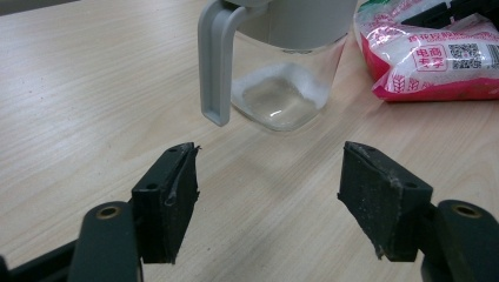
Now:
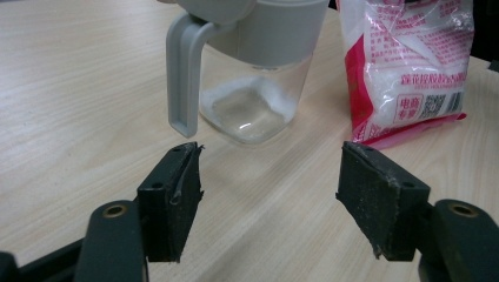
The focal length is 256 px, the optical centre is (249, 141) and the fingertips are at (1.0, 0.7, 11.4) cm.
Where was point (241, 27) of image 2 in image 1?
[273, 10]
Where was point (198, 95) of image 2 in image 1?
[230, 83]
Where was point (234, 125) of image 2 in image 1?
[265, 113]
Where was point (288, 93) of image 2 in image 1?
[320, 78]
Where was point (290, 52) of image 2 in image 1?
[323, 33]
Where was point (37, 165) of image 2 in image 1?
[82, 156]
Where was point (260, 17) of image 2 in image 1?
out of view
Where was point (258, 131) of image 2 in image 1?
[289, 118]
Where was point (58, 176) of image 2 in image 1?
[101, 167]
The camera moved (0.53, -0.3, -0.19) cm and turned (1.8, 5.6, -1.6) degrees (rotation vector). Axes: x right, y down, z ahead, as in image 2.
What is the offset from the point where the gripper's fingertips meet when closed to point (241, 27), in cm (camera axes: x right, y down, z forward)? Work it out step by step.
Match in image 1: (273, 10)
Lens distortion: small
Without the rotation = (273, 10) rotated by (-1.8, -5.6, 1.6) degrees = (251, 21)
Parallax in x = 251 − 241 = 10 px
Pixels from centre = 251 − 249 = 2 px
Depth = (focal length × move right − pixels from centre × move ahead) ÷ parallax = (256 × 0.53 − 2 × (-0.19)) ÷ 10 = (135.68 − (-0.38)) ÷ 10 = 136.06 ÷ 10 = 13.6 cm
Right of the camera = (x − centre x) × depth ÷ focal length = (241 − 249) × 13.6 ÷ 256 = -0.4 cm
Down from the camera = (y − centre y) × depth ÷ focal length = (27 − 141) × 13.6 ÷ 256 = -6.1 cm
Offset = (right, down, depth) − fingertips = (-0.4, -6.1, 13.6) − (1.0, 0.7, 11.4) = (-1.4, -6.8, 2.2) cm
Between the fingers? no
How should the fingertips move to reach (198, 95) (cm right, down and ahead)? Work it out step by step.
Match in image 1: (230, 83)
Lens distortion: small
Without the rotation = (230, 83) rotated by (-1.8, -5.6, 1.6) degrees = (206, 90)
Parallax in x = 206 − 198 = 8 px, too small to triangulate
Depth by eye ≈ 15.1 cm
Right of the camera = (x − centre x) × depth ÷ focal length = (198 − 249) × 15.1 ÷ 256 = -3.0 cm
Down from the camera = (y − centre y) × depth ÷ focal length = (95 − 141) × 15.1 ÷ 256 = -2.7 cm
Offset = (right, down, depth) − fingertips = (-3.0, -2.7, 15.1) − (1.0, 0.7, 11.4) = (-4.0, -3.4, 3.7) cm
Between the fingers? no
